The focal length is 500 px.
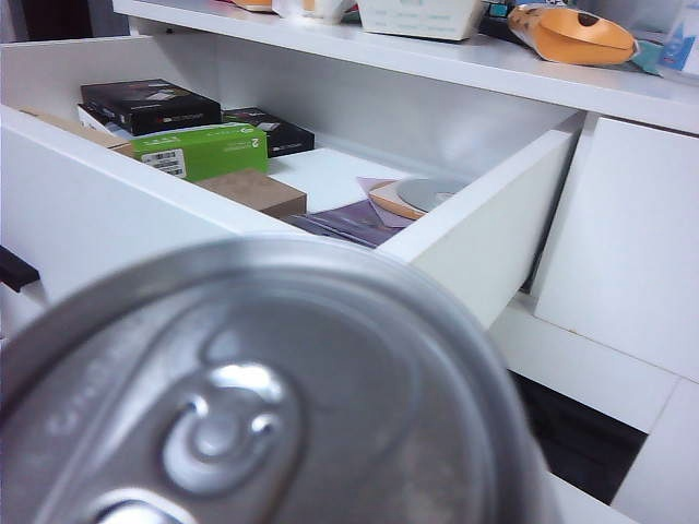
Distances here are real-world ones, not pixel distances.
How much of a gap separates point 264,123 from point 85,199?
15.49 inches

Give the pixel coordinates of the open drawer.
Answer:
[481, 218]

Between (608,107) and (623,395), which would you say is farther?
(623,395)

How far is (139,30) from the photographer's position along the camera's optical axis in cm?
65.0

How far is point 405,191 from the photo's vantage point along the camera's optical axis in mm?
528

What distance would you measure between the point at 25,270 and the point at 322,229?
0.226 m

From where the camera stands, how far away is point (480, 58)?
45.1 cm

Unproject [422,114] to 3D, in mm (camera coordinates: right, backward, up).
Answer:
(74, -556, 164)

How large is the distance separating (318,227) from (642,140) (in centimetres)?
26.6

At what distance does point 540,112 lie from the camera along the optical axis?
0.482 meters

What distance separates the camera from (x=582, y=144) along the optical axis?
1.286 ft

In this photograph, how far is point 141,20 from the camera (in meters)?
0.641

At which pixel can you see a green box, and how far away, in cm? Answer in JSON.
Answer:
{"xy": [202, 151], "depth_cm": 49.8}

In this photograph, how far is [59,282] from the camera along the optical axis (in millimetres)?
312

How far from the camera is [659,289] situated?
1.315ft

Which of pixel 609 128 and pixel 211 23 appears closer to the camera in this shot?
pixel 609 128

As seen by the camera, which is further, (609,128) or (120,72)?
(120,72)

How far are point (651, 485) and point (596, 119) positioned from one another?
0.345 m

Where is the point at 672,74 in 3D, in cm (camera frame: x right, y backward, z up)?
(27.2, -42.8, 16.0)

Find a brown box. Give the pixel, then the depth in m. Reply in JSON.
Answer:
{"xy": [252, 191], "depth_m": 0.473}
